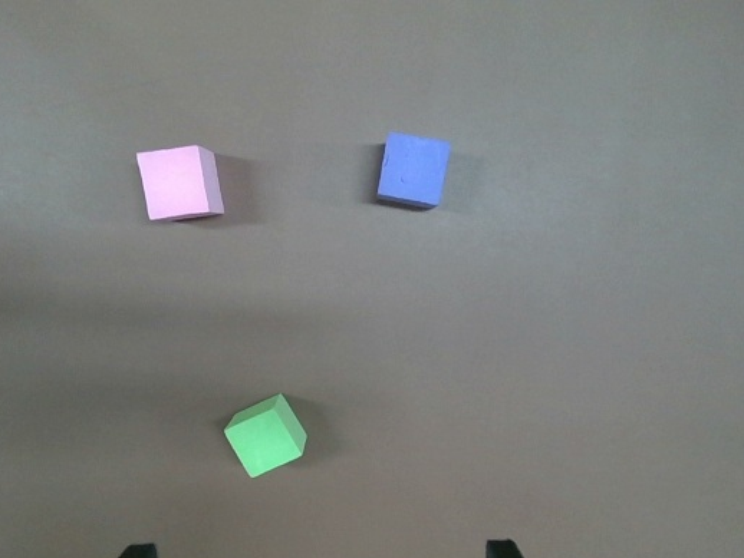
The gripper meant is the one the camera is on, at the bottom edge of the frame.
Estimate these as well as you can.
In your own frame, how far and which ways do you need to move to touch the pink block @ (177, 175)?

left by 157 millimetres, then up by 177 millimetres, then forward by 378 millimetres

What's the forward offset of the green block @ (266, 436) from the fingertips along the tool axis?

396 millimetres

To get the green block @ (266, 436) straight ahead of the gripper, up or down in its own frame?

down

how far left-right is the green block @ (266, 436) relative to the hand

left by 82 millimetres

